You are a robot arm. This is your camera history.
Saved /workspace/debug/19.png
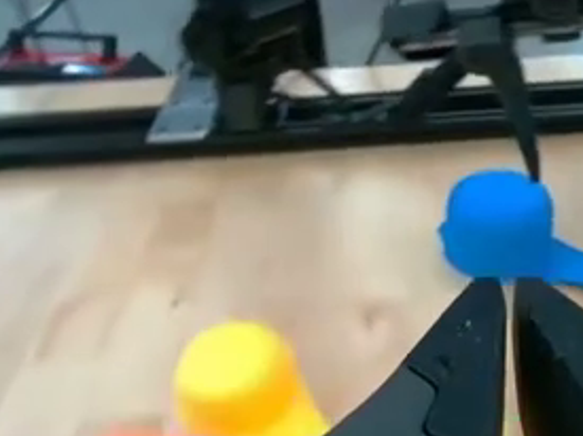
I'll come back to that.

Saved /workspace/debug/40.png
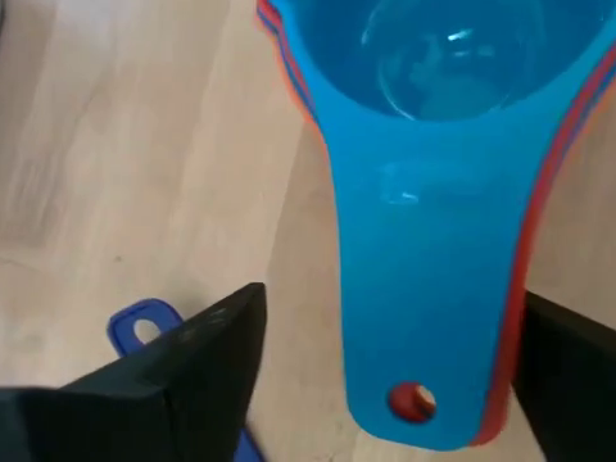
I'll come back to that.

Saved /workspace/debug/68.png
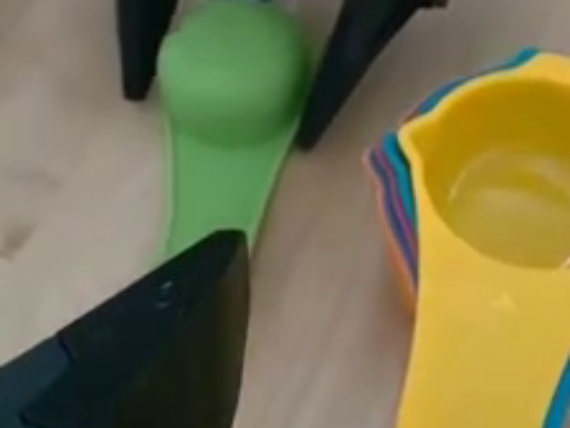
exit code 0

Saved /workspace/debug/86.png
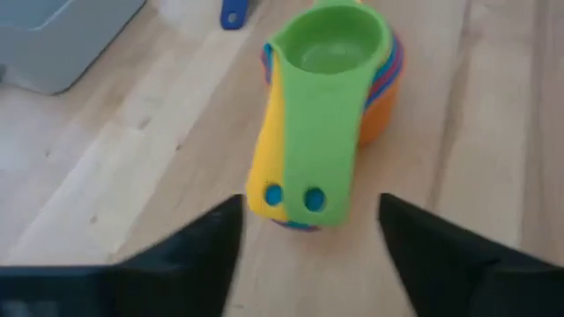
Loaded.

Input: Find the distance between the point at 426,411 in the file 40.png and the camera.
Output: 8.7 centimetres
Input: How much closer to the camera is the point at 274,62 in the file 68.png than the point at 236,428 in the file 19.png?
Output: 8.6 centimetres
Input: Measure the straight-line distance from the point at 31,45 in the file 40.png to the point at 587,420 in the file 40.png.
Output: 26.2 centimetres
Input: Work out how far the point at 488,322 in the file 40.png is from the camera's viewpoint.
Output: 7.8 centimetres
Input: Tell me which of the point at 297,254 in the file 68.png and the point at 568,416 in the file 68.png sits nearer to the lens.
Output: the point at 568,416 in the file 68.png
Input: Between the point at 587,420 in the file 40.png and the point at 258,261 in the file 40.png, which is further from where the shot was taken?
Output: the point at 258,261 in the file 40.png
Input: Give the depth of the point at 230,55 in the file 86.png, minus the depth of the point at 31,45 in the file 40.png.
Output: 7.4 centimetres
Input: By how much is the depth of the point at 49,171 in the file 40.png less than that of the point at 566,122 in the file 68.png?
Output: 4.0 centimetres
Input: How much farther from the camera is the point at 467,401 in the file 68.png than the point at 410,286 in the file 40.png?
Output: 12.0 centimetres
